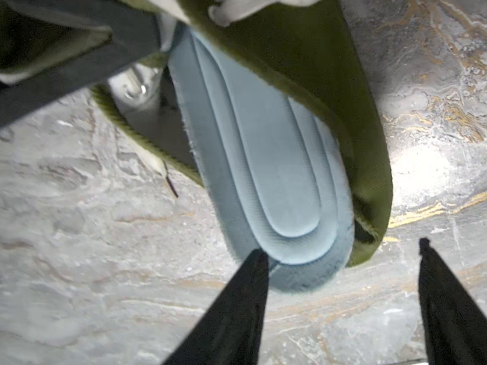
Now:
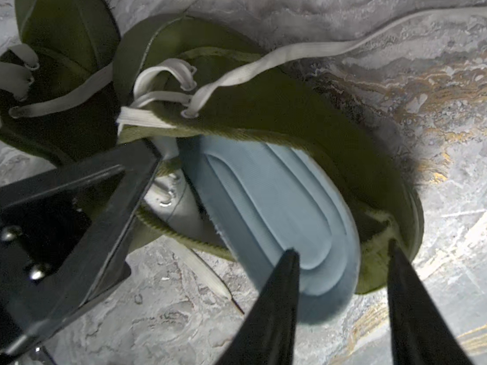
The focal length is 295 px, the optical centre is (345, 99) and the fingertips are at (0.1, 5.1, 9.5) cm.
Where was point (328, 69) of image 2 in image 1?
out of view
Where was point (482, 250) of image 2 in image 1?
[478, 214]
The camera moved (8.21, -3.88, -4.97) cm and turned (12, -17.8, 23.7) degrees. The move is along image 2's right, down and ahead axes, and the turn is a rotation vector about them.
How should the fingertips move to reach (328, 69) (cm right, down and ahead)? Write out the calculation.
Same point in image 1: out of view, so can't triangulate
Estimated depth ≈ 21.9 cm
Right of the camera = (x - centre x) × depth / focal length = (328 - 345) × 21.9 / 295 = -1.3 cm
Down from the camera = (y - centre y) × depth / focal length = (69 - 99) × 21.9 / 295 = -2.2 cm
From the fingertips = (right, down, depth) - fingertips = (-1.3, -2.2, 21.9) - (0.1, 5.1, 9.5) = (-1.4, -7.3, 12.4) cm
Between the fingers? no
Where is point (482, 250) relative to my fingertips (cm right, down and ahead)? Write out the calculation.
Same point in image 1: (478, 214)
Lens distortion: small
Without the rotation = (478, 214) rotated by (-12, 17.8, -23.7) degrees = (703, 220)
Shift in x = 703 - 482 = 221 px
Pixels from centre = 703 - 345 = 358 px
Depth = (focal length × move right - pixels from centre × move ahead) / shift = (295 × 8.21 - 358 × (-4.97)) / 221 = (2421.95 - (-1779.26)) / 221 = 4201.21 / 221 = 19.0 cm
Right of the camera ≈ 8.9 cm
Down from the camera ≈ 9.1 cm
From the fingertips = (right, down, depth) - fingertips = (8.9, 9.1, 19.0) - (0.1, 5.1, 9.5) = (8.8, 4.0, 9.5) cm
Between the fingers? no
